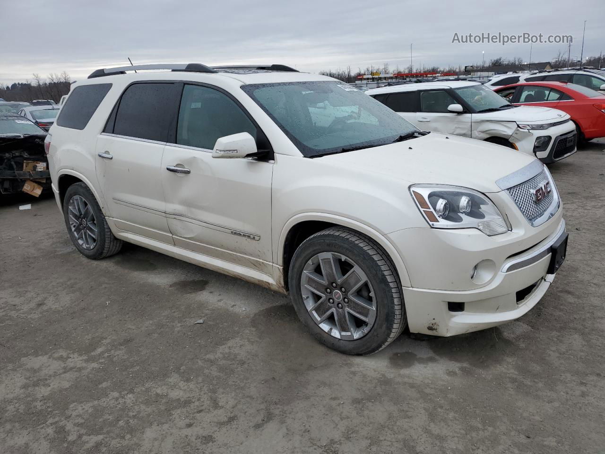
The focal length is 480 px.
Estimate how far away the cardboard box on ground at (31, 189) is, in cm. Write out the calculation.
Edge pixels: (23, 185), (41, 192)
Real size ≈ 32.9 cm
Size in pixels = √((41 - 23)² + (192 - 185)²) = 19 px
Depth = focal length × real size / size in pixels = 480 × 32.9 / 19 = 831.2 cm
